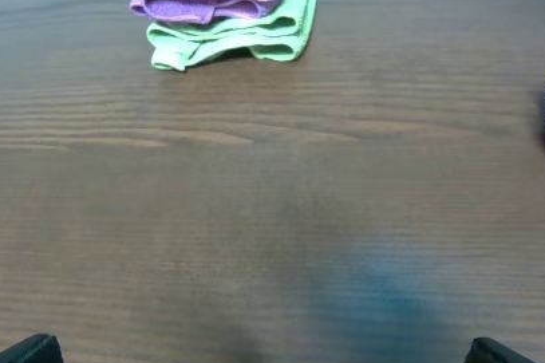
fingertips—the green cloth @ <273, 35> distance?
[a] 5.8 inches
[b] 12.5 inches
[b] 12.5 inches

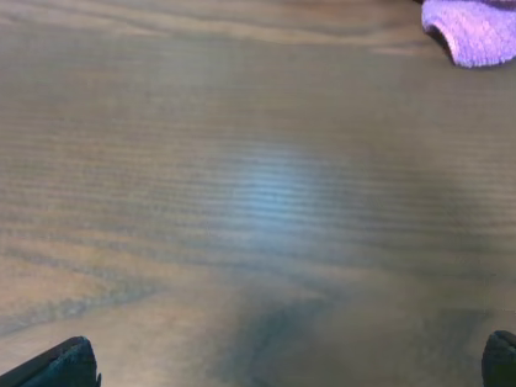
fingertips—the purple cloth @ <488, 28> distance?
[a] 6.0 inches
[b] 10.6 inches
[b] 10.6 inches

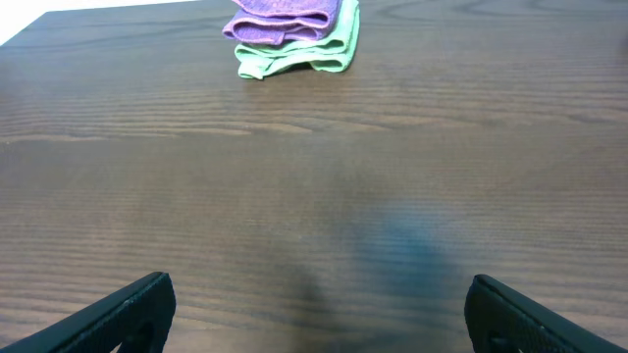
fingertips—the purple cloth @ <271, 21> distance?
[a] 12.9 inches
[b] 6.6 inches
[a] 12.9 inches

